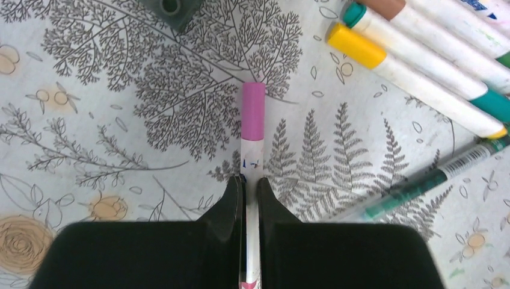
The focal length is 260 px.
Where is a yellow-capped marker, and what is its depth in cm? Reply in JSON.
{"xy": [368, 54], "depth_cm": 13.8}
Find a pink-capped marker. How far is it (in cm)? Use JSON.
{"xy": [254, 88], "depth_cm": 13.5}
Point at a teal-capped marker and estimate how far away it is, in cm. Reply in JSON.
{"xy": [364, 20], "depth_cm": 13.2}
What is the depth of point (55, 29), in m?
0.13
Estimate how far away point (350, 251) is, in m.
0.03
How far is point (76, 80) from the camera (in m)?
0.14
